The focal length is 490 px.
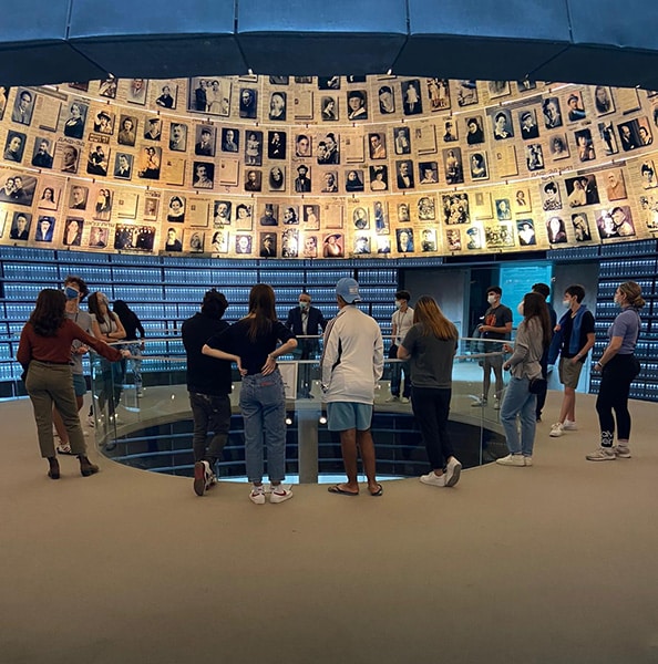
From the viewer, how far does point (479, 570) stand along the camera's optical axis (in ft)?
8.80

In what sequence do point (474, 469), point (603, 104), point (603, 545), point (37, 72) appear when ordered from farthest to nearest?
point (603, 104), point (474, 469), point (603, 545), point (37, 72)

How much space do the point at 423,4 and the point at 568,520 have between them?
3242 mm

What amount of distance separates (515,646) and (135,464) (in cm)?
482

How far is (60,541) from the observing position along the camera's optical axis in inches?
120

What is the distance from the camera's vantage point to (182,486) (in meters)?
4.05

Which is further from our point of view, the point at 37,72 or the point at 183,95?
the point at 183,95

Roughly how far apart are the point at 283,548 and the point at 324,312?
334 inches

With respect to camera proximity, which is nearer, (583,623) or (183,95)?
(583,623)

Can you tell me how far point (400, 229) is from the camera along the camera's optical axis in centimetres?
1102

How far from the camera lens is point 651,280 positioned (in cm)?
835

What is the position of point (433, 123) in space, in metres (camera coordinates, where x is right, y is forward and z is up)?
(2.22, 10.29, 4.42)

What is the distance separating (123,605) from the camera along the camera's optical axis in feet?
7.75

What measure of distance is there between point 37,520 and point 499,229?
373 inches

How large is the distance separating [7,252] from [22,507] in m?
6.43

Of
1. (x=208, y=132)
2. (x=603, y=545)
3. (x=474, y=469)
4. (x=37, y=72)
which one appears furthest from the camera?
(x=208, y=132)

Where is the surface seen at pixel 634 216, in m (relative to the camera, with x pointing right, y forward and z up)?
(5.36, 8.52, 2.03)

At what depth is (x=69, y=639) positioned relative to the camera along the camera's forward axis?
2117mm

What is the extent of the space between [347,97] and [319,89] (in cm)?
63

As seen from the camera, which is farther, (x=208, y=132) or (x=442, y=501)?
(x=208, y=132)

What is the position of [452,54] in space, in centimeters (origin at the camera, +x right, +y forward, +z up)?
(50, 195, 111)

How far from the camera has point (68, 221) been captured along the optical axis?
931 centimetres

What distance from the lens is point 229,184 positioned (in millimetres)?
10750
